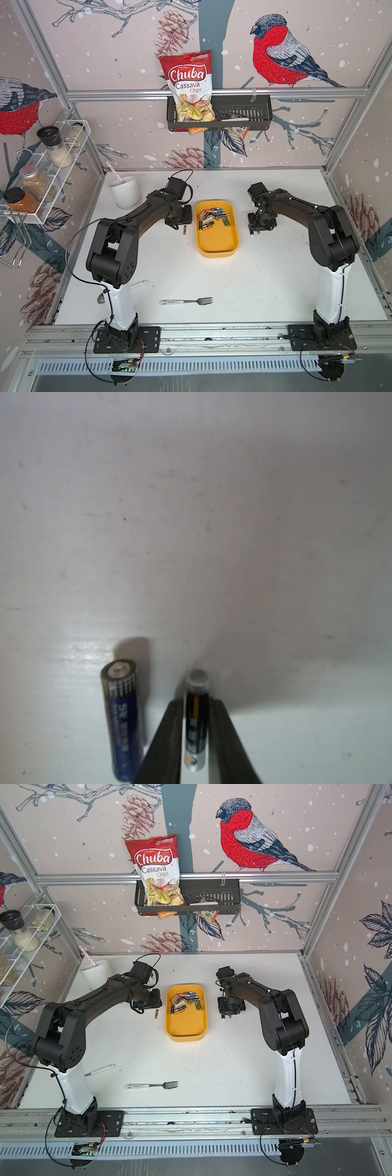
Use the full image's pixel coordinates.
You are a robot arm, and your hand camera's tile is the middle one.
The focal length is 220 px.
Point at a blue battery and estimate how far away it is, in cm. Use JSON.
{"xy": [121, 718], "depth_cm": 8.2}
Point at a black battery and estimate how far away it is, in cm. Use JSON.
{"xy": [196, 718], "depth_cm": 8.7}
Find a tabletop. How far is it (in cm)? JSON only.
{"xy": [218, 528], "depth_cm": 7.4}
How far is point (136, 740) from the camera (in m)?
0.089
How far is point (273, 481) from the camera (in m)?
0.070
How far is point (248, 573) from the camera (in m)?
0.079
